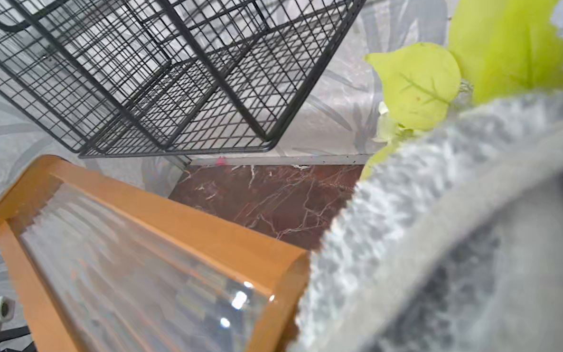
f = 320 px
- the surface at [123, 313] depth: 7 in
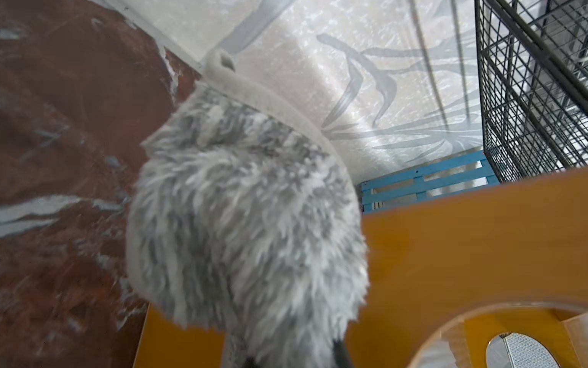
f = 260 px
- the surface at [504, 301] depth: 3 in
